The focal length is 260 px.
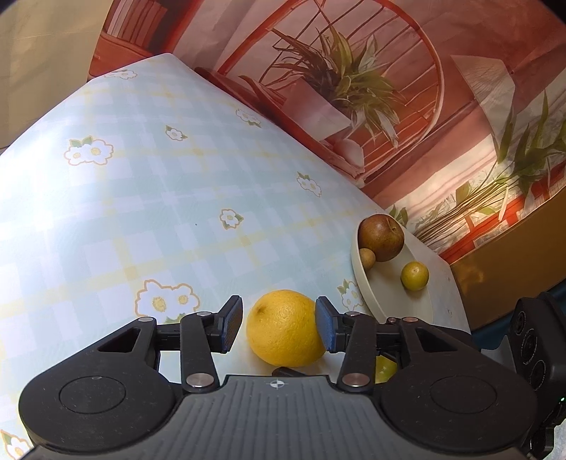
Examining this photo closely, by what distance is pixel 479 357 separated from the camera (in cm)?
5.7

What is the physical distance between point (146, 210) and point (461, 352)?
21.3 centimetres

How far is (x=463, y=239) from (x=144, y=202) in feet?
2.889

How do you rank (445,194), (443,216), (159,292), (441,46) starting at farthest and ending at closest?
(443,216)
(445,194)
(441,46)
(159,292)

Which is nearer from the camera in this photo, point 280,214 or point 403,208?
point 280,214

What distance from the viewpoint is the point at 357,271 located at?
29.5 centimetres

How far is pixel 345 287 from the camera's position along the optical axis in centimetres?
29.5

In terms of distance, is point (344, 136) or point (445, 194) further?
point (445, 194)

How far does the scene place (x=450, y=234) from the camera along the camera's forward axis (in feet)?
2.294

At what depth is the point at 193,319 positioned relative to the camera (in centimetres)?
9.7

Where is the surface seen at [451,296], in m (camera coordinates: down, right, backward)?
(0.145, 0.439, -0.552)

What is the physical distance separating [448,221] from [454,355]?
2.504 feet

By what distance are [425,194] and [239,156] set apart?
0.546 meters

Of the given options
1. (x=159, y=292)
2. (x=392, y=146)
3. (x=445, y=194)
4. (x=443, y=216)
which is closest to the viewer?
(x=159, y=292)

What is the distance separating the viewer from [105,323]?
0.132 meters

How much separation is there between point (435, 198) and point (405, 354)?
693mm

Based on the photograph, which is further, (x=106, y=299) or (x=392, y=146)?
(x=392, y=146)

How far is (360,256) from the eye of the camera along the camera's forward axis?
0.308 m

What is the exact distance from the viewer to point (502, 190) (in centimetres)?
55.0

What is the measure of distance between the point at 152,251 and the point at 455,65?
0.596 meters

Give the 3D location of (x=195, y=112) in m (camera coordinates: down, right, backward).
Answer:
(-0.159, -0.103, -0.295)

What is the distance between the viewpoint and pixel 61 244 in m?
0.133

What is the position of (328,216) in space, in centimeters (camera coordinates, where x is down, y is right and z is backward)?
(-3.1, 6.8, -35.3)
